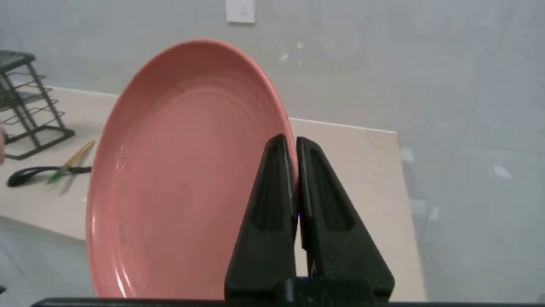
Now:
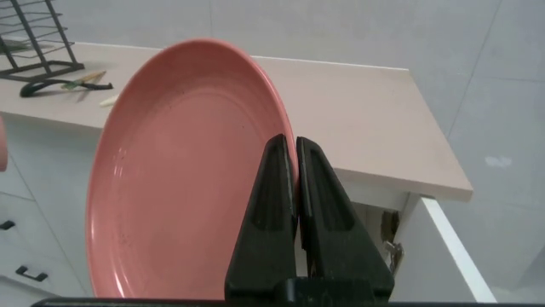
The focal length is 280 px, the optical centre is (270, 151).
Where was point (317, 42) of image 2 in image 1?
[305, 101]
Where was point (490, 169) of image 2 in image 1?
[480, 223]
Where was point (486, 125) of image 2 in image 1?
[476, 184]
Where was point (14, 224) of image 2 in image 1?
[5, 289]
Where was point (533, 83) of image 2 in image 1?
[520, 148]
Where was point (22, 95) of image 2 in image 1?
[10, 184]
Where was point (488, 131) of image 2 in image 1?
[477, 190]
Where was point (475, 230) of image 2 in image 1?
[468, 278]
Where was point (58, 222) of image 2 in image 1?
[48, 294]
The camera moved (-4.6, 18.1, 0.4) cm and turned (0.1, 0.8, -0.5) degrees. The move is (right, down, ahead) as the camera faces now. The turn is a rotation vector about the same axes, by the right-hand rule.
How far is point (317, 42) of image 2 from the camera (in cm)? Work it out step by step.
Match in image 1: (305, 101)
Lens distortion: small
Without the rotation = (305, 101) rotated by (-0.1, -0.8, 0.5) degrees = (301, 102)
Disparity in y = 102 - 42 = 60 px
Pixels from centre = 102 - 151 = -49 px
Depth = (focal length * move down - pixels from centre * move ahead) / disparity = (280 * 18.1 - (-49) * 0.4) / 60 = (5068 - (-19.6)) / 60 = 5087.6 / 60 = 84.8 cm
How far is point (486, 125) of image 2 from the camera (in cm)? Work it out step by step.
Match in image 1: (476, 184)
Lens distortion: small
Without the rotation = (476, 184) rotated by (-0.1, -0.8, 0.5) degrees = (470, 186)
Disparity in y = 186 - 125 = 61 px
Pixels from centre = 186 - 151 = 35 px
Depth = (focal length * move down - pixels from centre * move ahead) / disparity = (280 * 18.1 - 35 * 0.4) / 61 = (5068 - 14) / 61 = 5054 / 61 = 82.9 cm
